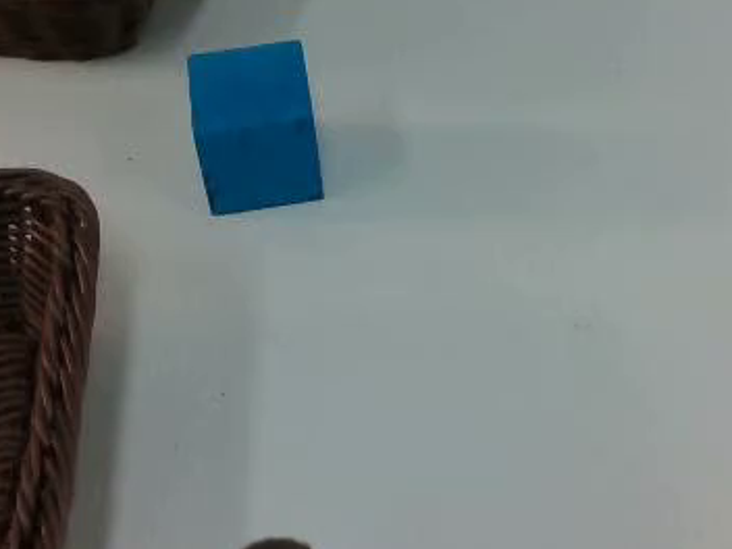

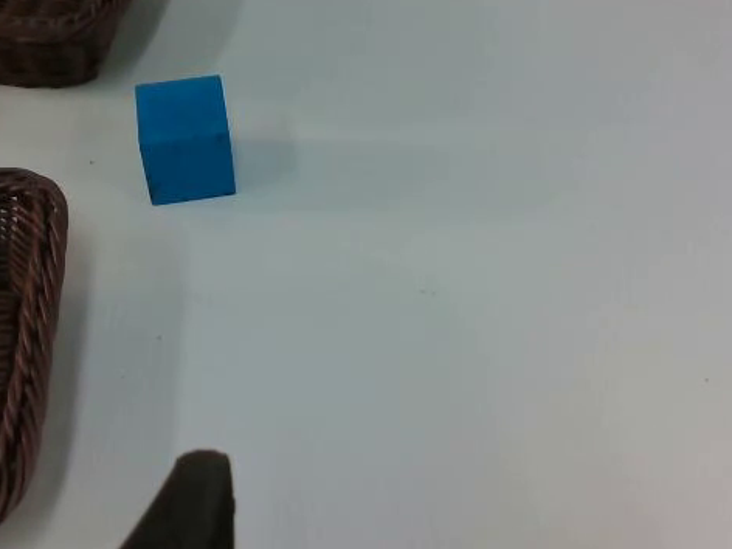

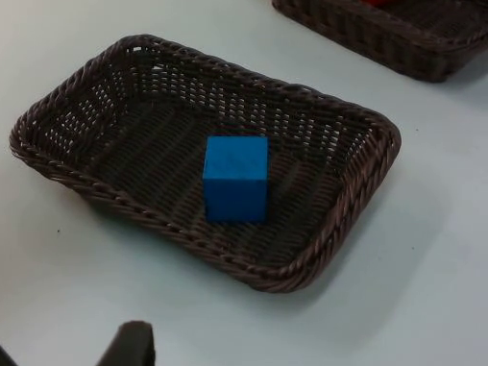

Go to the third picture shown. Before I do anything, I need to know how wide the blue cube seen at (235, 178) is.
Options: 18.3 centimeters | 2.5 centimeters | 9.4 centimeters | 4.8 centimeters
4.8 centimeters
